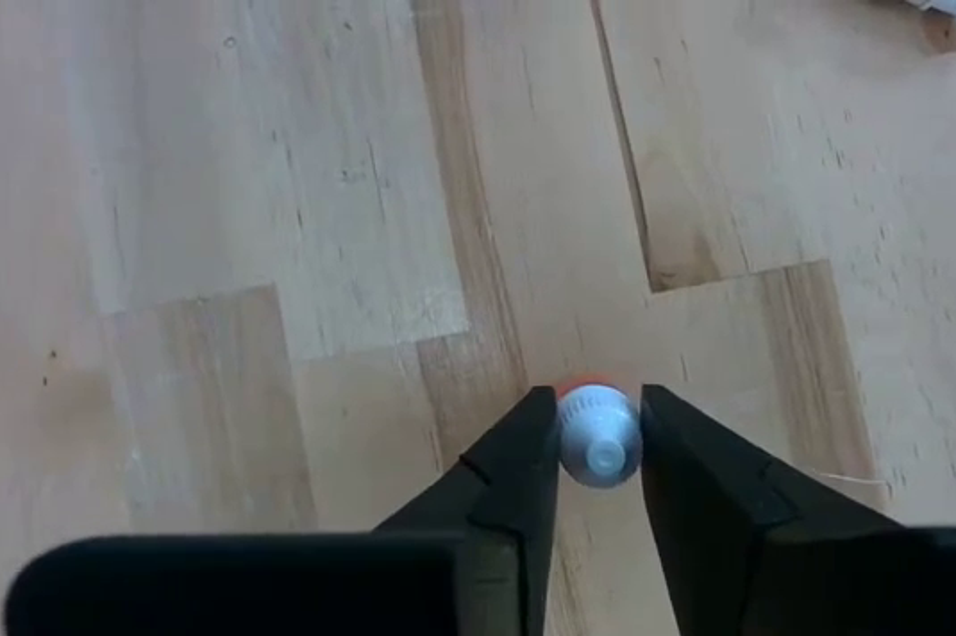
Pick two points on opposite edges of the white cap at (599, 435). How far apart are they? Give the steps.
True span ≈ 1.9 cm
Opposite edges: (595, 380), (604, 489)
Span in the image = √((604 - 595)² + (489 - 380)²) = 109 px
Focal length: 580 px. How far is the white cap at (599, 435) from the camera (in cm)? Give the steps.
Depth = focal length × true span / span in the image = 580 × 1.9 / 109 = 10.1 cm
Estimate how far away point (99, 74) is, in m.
0.14
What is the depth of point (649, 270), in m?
0.14
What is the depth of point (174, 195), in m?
0.14
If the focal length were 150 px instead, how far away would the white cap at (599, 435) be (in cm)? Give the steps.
Depth = focal length × true span / span in the image = 150 × 1.9 / 109 = 2.6 cm
